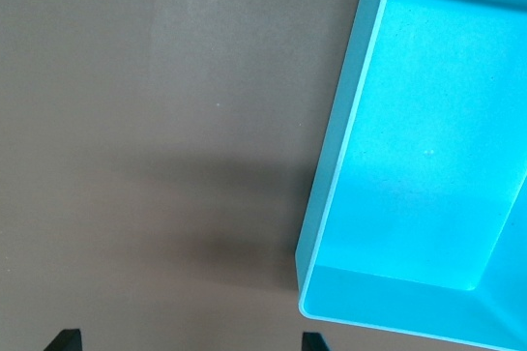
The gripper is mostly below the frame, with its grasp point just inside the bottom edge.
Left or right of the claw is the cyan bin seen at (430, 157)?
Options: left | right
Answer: right
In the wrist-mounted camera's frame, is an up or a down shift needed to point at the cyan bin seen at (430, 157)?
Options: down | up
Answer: up
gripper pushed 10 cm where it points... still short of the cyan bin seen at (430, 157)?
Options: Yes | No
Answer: Yes
